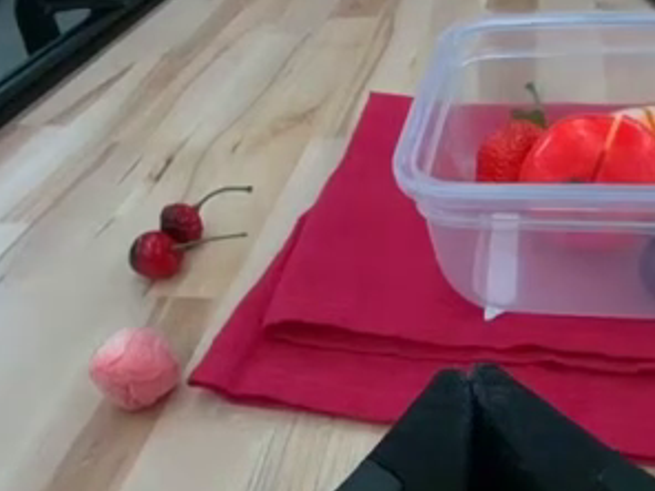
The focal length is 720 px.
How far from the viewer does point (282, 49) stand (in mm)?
572

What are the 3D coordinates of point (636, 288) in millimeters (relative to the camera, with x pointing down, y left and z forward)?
(16, -113, 251)

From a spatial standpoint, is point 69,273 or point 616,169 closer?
point 616,169

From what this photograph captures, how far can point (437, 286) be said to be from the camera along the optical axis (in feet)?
0.97

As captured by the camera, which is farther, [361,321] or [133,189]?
[133,189]

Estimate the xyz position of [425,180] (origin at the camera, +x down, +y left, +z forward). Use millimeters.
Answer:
(-22, -34, 243)

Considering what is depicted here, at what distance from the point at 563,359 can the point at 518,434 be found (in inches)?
7.45

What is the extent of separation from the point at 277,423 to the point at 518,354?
0.09 metres

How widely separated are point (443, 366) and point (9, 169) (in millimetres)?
326

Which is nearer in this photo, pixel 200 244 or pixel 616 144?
pixel 616 144

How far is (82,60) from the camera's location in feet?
2.00

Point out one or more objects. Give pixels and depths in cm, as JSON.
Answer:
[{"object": "small pink fruit", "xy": [136, 366], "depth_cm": 26.7}]

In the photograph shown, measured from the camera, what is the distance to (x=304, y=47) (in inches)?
22.44

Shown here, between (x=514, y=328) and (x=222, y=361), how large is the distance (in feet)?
0.37

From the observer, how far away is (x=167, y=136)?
1.553ft

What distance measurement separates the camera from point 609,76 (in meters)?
0.35

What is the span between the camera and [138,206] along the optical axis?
1.321 feet

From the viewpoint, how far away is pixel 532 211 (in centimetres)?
22.9
